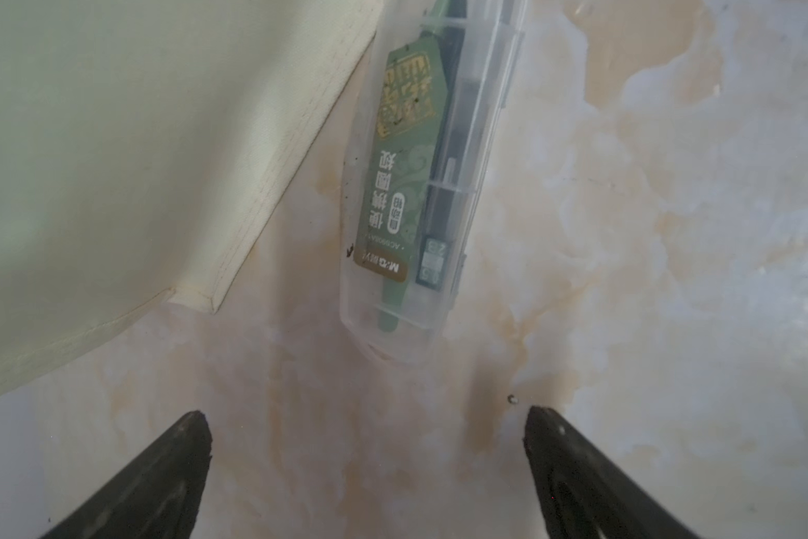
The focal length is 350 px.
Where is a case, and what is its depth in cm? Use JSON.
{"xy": [444, 51], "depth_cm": 10.7}
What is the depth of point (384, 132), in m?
0.117
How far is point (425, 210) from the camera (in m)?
0.114
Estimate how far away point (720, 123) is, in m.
0.091
